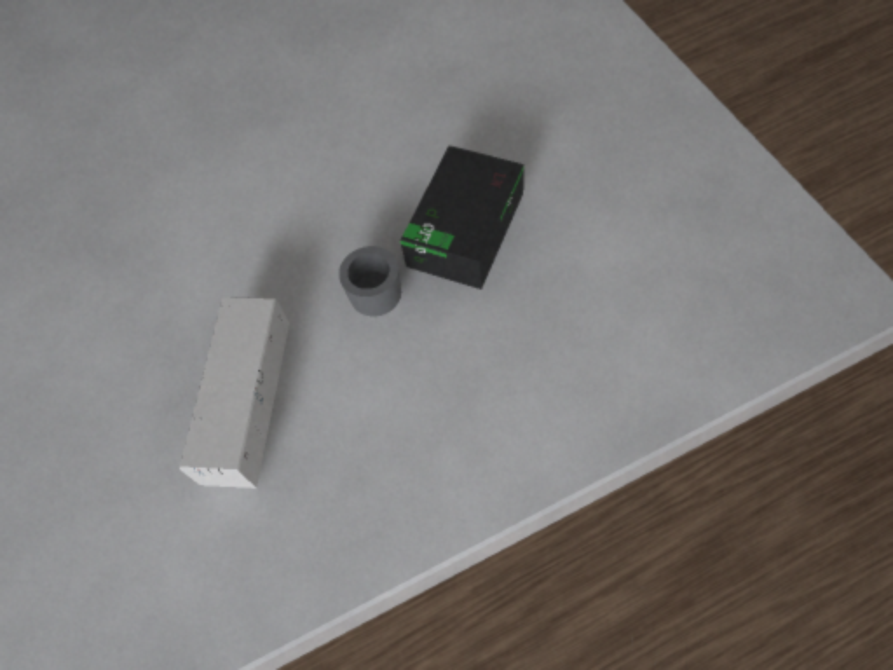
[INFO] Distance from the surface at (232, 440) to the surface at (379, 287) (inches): 4 inches
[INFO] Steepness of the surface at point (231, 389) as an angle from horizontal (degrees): 0°
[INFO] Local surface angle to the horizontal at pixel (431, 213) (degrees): 0°
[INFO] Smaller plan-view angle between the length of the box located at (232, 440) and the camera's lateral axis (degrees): 86°
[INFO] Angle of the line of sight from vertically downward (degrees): 28°
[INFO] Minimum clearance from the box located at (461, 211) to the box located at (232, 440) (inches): 3 inches
